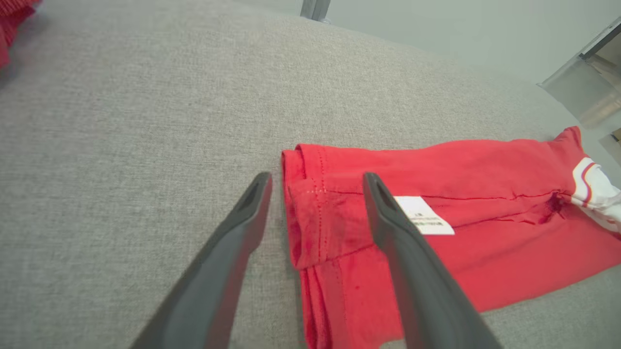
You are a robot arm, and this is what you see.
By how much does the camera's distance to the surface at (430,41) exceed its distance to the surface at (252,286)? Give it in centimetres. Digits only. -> 59.6
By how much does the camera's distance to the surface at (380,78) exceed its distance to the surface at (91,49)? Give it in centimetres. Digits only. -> 9.0
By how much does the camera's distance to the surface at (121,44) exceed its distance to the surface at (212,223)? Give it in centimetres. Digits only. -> 5.4
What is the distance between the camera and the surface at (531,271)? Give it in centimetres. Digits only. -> 18.0
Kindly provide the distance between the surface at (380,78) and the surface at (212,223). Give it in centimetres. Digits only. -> 23.2
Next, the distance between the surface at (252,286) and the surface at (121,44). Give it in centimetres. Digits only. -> 21.7
